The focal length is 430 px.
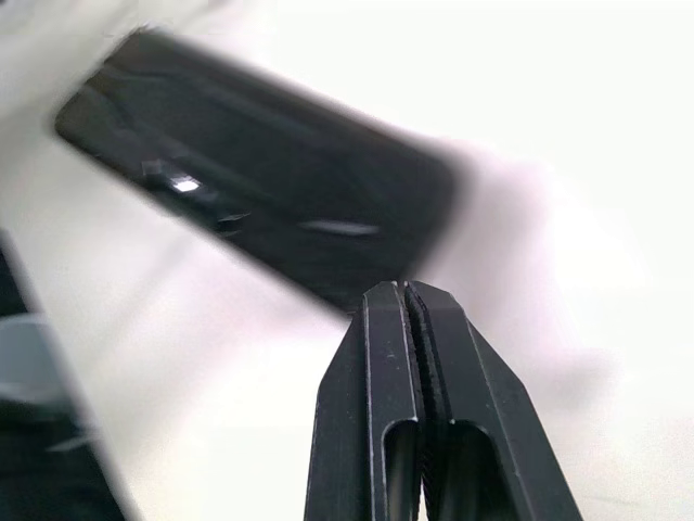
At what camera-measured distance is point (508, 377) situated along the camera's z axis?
0.065 meters

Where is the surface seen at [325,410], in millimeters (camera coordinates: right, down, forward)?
(-3, 21, 60)

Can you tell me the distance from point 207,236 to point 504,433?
168mm

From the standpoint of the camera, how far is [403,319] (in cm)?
7.5

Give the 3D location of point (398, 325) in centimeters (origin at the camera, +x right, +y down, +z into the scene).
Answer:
(0.9, 1.1, 7.2)

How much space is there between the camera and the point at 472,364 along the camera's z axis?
0.215 ft

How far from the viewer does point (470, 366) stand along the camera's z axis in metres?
0.065

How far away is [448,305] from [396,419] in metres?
0.026

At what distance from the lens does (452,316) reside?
74 mm

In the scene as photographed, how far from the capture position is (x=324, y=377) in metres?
0.065

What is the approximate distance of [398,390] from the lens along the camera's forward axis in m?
0.061

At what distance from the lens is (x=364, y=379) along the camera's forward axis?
0.064m

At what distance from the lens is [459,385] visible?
6.2cm

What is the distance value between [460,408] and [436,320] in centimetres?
1.7

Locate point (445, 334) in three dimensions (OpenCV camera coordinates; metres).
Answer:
(0.016, 0.012, 0.070)
